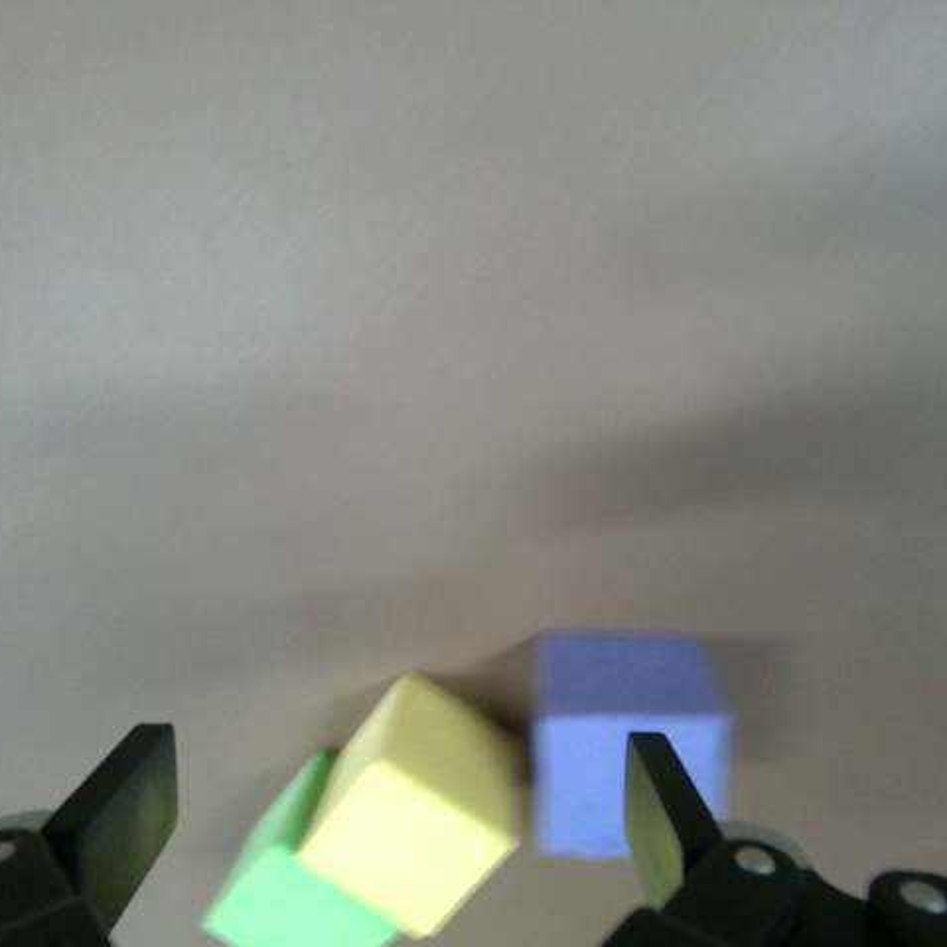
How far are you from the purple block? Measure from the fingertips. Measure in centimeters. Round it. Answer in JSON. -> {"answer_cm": 13}
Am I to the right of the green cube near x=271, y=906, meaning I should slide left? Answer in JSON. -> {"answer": true}
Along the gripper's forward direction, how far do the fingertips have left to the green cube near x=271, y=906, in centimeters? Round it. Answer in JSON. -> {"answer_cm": 13}
